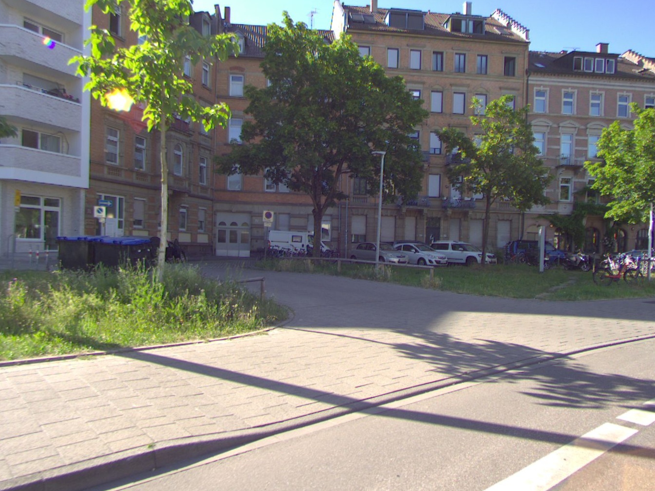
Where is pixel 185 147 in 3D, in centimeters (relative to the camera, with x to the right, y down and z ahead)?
(-981, -657, 3305)

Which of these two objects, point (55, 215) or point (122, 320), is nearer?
point (122, 320)

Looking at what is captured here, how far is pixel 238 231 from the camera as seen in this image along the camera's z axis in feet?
129

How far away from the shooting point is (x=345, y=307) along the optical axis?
10620 mm

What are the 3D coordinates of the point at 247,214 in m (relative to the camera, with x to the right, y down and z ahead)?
(-6.62, -2.44, 39.34)

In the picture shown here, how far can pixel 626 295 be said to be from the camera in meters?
15.3

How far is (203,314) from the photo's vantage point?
26.1ft

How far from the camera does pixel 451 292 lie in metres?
14.1

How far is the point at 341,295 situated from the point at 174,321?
5838mm

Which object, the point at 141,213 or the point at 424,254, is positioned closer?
the point at 424,254

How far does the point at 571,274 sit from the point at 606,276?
147 cm

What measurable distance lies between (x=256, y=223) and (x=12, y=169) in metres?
19.0

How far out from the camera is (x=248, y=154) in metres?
21.7

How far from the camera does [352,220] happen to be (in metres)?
40.3

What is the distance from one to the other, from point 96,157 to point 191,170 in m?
9.16

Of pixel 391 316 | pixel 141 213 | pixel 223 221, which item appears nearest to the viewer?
pixel 391 316

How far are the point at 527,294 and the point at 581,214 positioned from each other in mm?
32514

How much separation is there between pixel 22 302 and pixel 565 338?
30.3 ft

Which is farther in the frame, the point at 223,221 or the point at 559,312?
the point at 223,221

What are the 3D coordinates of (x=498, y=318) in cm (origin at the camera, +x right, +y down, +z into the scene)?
(345, 142, 993)

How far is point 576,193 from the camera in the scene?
43026mm

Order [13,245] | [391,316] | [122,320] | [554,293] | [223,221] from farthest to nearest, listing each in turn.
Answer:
[223,221], [13,245], [554,293], [391,316], [122,320]

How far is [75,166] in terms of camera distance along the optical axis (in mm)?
25427
